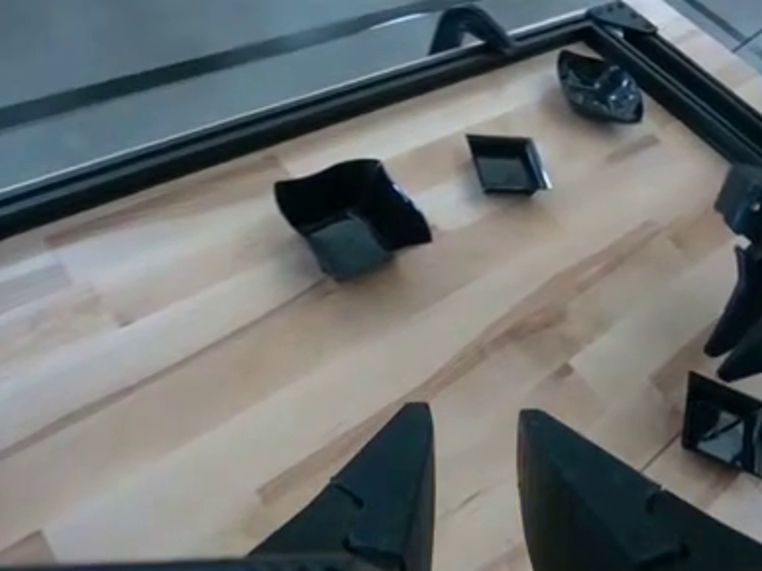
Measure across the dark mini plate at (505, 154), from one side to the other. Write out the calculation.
Real size ≈ 5.5 cm
Edge pixels: (476, 165), (541, 165)
Apparent size = 541 - 476 = 65 px
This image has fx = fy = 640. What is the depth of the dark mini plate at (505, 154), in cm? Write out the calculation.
Depth = focal length · real size / apparent size = 640 · 5.5 / 65 = 54.2 cm
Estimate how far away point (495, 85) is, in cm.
60.7
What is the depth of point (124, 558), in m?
0.318
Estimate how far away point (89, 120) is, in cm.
163.4
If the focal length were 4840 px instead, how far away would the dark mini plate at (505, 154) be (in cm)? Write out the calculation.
Depth = focal length · real size / apparent size = 4840 · 5.5 / 65 = 409.5 cm
